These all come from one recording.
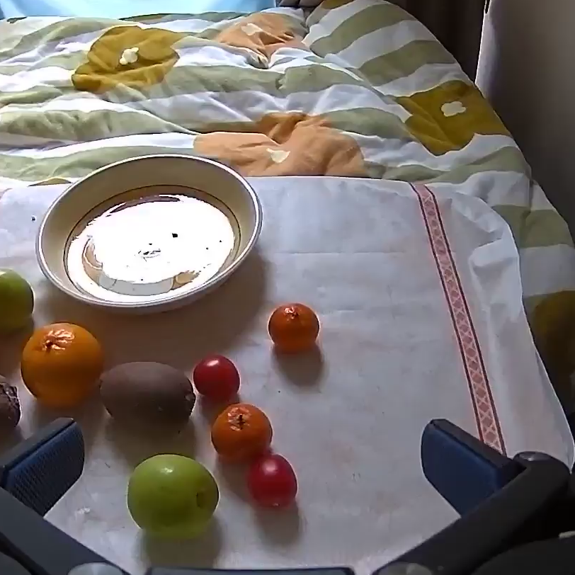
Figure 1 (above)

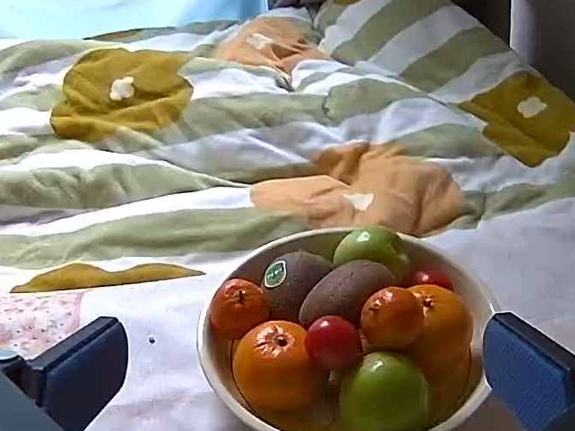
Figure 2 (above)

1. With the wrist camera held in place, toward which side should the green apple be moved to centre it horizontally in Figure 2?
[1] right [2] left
2
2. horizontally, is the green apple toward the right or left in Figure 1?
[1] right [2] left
2
